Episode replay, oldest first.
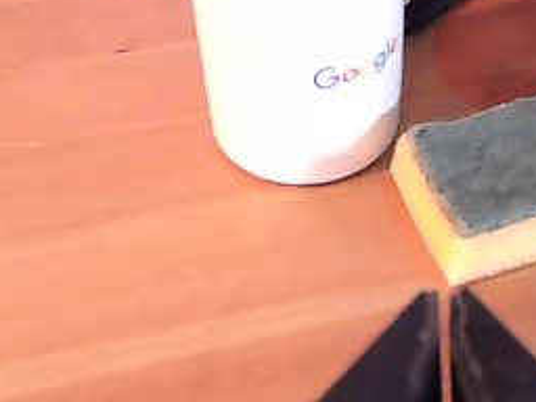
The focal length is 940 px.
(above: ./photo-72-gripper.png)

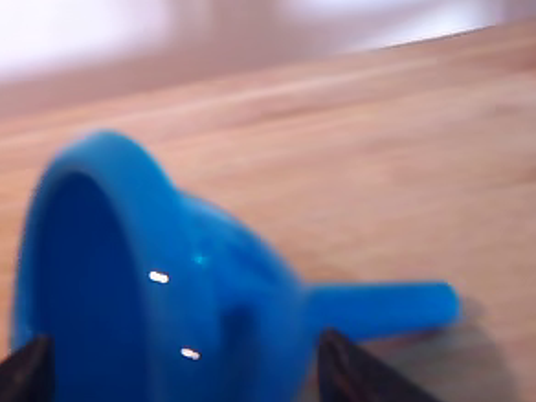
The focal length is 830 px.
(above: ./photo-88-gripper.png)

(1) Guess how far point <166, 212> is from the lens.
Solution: 0.147 metres.
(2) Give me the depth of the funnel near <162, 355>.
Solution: 0.136 metres.
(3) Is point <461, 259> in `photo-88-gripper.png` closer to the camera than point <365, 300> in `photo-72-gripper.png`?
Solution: Yes.
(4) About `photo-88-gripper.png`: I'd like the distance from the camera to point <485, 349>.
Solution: 0.204 metres.
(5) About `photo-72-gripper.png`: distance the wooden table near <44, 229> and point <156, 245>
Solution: 0.039 metres.
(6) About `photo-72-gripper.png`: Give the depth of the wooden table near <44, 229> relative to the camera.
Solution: 0.331 metres.
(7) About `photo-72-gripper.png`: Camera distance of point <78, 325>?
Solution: 0.304 metres.
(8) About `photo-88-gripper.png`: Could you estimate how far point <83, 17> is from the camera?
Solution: 0.457 metres.
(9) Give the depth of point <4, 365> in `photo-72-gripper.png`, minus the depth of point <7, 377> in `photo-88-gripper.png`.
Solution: 0.187 metres.
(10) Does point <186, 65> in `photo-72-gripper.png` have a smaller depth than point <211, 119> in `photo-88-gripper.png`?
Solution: No.
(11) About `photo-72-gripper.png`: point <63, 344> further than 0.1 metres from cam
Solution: Yes.
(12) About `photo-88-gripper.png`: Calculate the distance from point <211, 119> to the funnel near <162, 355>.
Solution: 0.196 metres.
